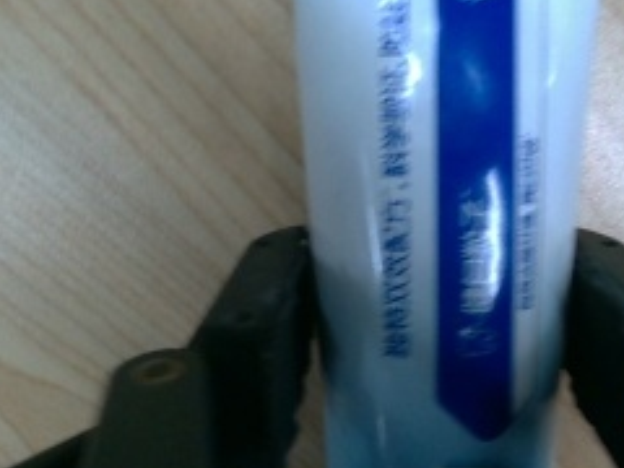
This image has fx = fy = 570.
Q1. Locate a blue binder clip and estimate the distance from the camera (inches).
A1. There isn't a blue binder clip in this view.

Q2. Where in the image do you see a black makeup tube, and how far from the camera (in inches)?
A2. I can't tell, because I don't see any black makeup tube.

Q3. If I'm looking through this camera, how far away is the tube at (443, 159)? Give it in inches.
A3. I'd say 2.5 inches.

